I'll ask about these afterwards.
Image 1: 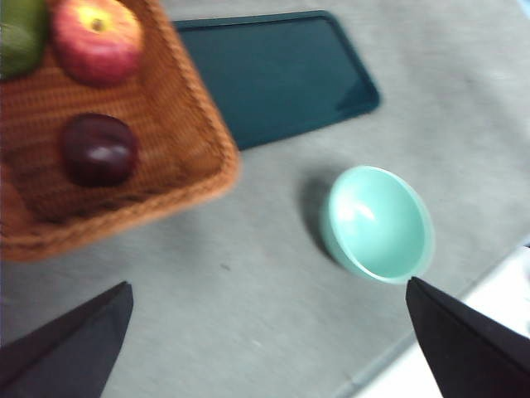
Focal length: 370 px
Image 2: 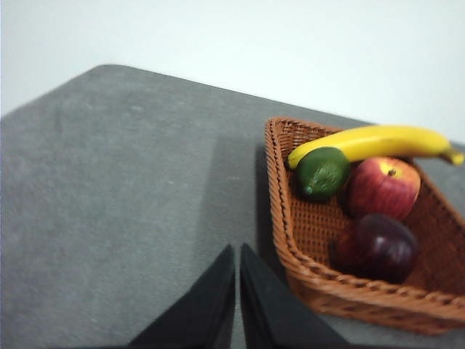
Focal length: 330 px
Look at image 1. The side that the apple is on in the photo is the left.
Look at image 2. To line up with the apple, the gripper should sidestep right.
